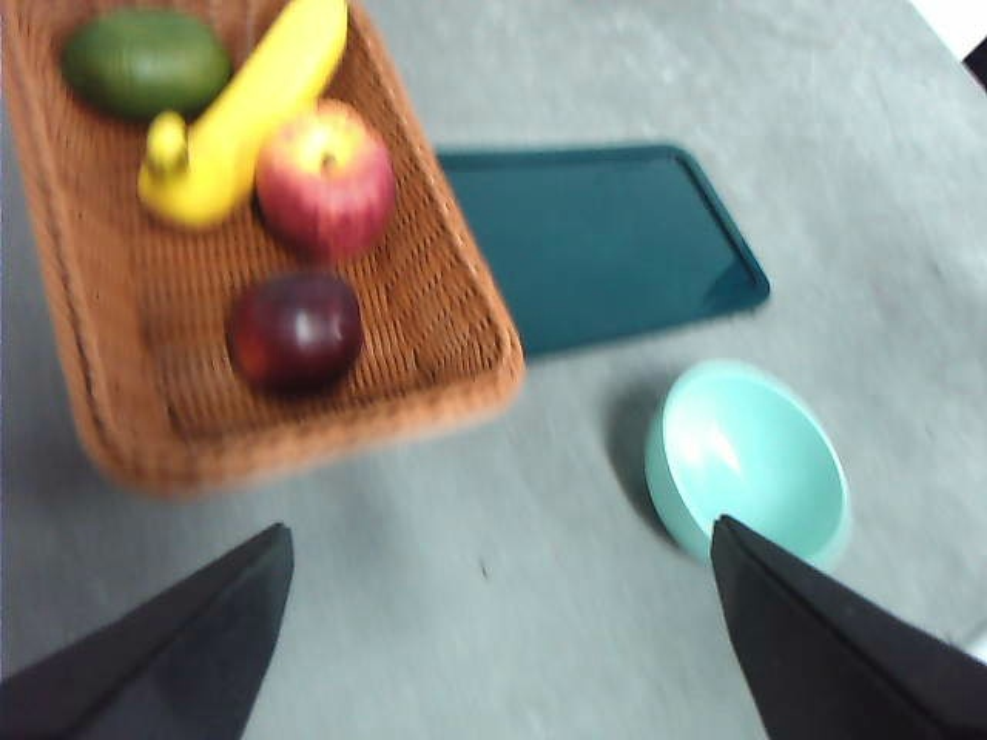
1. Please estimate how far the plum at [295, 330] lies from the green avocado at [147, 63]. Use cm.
about 17.7 cm
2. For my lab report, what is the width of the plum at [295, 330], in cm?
about 6.7 cm
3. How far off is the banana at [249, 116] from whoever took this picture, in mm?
about 369 mm
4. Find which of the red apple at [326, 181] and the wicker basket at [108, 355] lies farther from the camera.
the red apple
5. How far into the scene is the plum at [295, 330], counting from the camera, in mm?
about 319 mm
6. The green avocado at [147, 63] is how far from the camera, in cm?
about 36.8 cm
